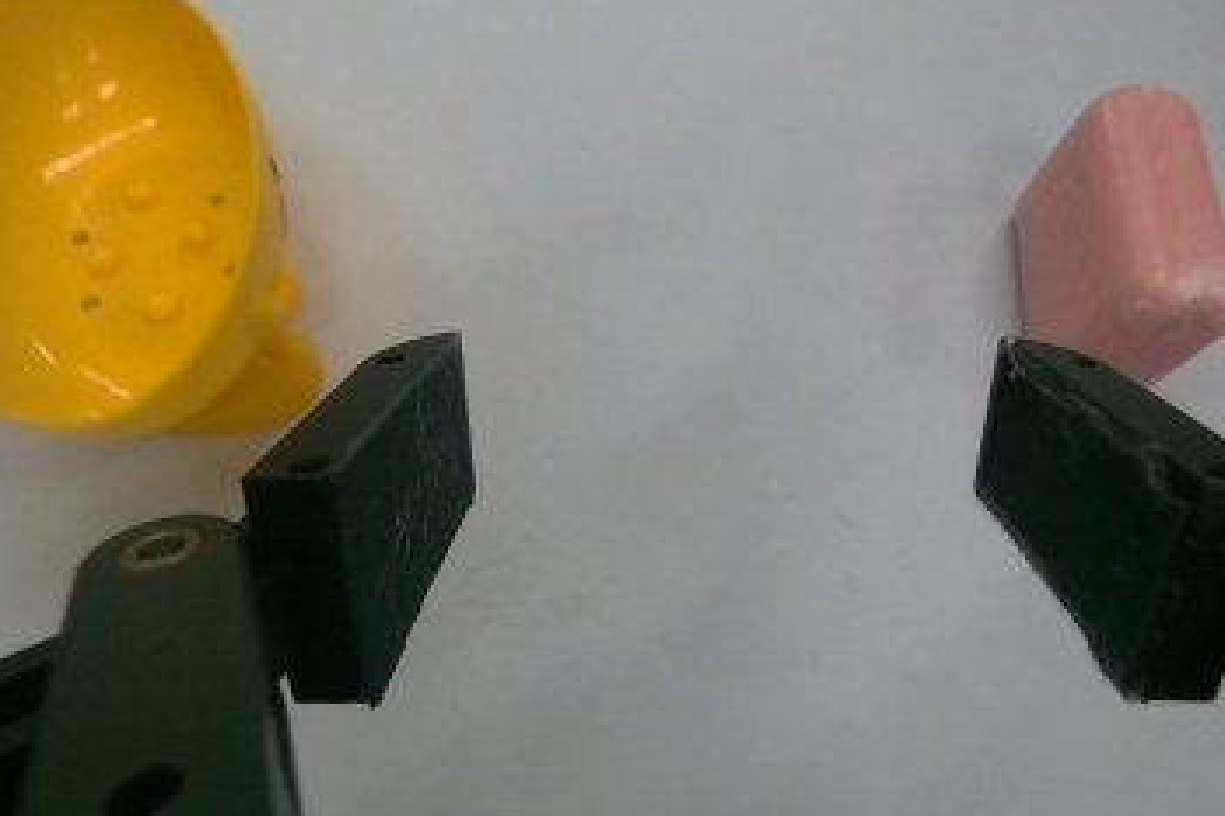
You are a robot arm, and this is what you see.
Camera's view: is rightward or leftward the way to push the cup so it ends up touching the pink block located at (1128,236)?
rightward
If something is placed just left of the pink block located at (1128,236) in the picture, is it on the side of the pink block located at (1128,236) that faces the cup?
yes
